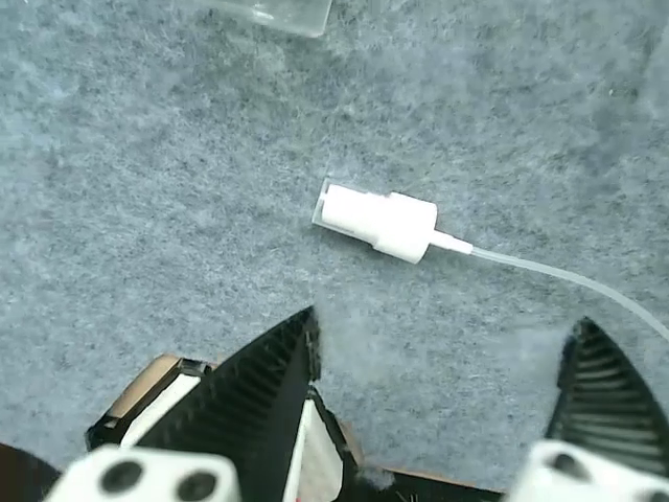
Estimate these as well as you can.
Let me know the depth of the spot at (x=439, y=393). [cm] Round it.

approximately 22 centimetres

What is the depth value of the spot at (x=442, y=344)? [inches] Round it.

approximately 8 inches

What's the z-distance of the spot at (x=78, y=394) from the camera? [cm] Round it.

approximately 22 centimetres

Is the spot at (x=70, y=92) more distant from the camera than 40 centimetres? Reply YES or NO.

NO

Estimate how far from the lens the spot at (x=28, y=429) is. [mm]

approximately 237 millimetres

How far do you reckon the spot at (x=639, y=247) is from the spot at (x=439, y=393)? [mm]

approximately 103 millimetres

